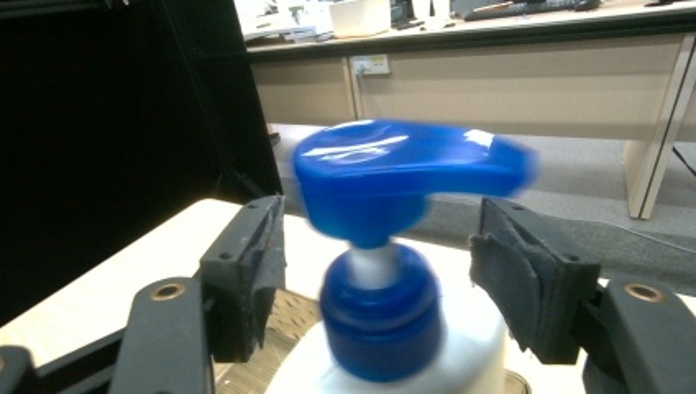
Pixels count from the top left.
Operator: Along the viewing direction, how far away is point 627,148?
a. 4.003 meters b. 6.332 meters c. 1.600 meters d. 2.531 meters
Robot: c
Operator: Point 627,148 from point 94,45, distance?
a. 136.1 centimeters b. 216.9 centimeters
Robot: b
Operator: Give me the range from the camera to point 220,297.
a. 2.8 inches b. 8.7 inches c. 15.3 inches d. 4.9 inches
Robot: a
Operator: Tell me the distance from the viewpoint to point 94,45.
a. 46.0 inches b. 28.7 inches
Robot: a
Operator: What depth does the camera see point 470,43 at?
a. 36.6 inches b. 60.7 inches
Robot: a
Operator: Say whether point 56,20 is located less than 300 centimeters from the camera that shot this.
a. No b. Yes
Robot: b
